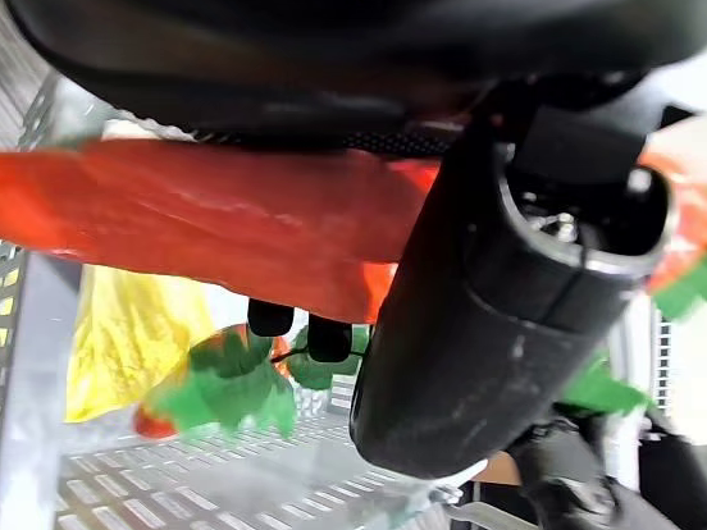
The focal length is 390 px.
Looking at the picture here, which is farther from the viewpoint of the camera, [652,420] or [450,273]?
[652,420]

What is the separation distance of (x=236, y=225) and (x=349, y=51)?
0.053 m

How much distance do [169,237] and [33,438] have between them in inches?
3.20

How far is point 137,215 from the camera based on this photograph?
0.088 meters

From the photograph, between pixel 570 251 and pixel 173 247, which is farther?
pixel 173 247

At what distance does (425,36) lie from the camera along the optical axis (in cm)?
4.6

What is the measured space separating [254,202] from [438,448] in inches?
2.68

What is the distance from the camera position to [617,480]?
0.553ft

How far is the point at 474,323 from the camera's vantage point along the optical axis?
6.0cm

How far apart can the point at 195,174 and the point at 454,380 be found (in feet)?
0.241

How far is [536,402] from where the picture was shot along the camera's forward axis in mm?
68

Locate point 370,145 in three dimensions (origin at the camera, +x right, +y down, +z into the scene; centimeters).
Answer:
(0.4, -2.5, 8.2)

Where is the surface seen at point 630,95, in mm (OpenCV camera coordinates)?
(36, -22, 49)

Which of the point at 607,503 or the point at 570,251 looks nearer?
the point at 570,251

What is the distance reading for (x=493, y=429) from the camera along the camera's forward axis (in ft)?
0.239

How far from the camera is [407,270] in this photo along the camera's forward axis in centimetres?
7.2

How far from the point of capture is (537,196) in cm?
5.8

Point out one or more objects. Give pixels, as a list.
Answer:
- carrot (191, 222)
